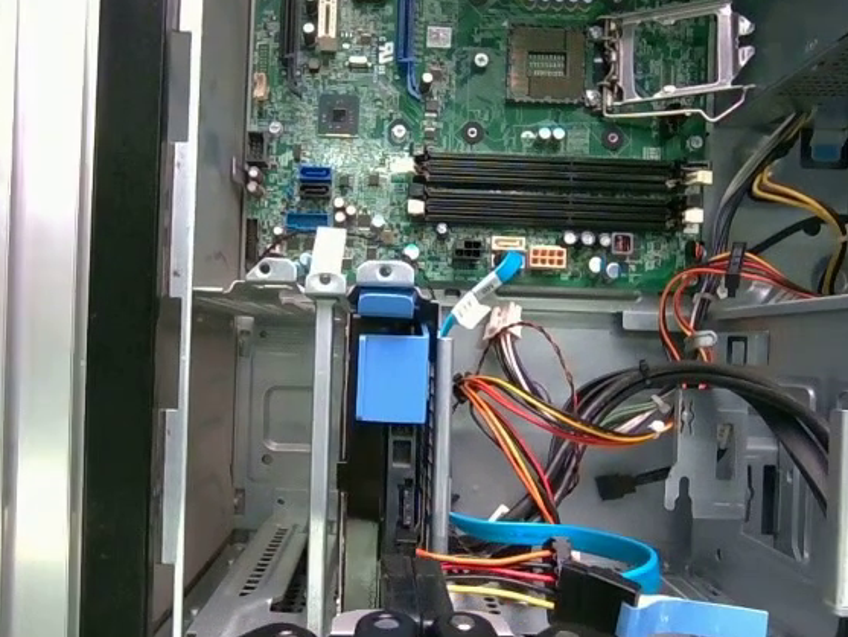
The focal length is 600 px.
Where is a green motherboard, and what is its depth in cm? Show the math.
Pixel: (478, 96)
Opposite edges: (248, 126), (705, 134)
Size in the image = √((705 − 248)² + (134 − 126)²) = 457 px
Physical size ≈ 24.4 cm
Depth = focal length × physical size ÷ size in the image = 600 × 24.4 ÷ 457 = 32.0 cm
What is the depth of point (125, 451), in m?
0.17
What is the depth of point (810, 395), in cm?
23.3
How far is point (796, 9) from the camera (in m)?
0.26
